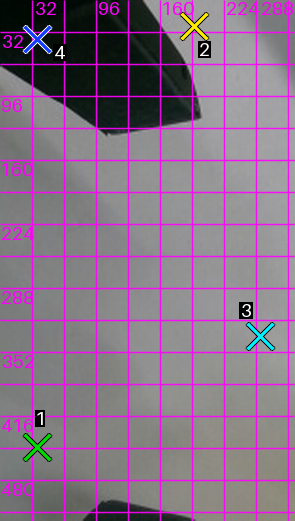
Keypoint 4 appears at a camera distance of 68 millimeters.
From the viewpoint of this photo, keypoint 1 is 112 millimeters away.
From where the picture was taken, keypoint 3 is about 145 millimeters away.
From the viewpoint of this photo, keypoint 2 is 147 millimeters away.
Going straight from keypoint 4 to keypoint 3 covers 116 millimeters.
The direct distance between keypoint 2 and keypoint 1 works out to 148 millimeters.
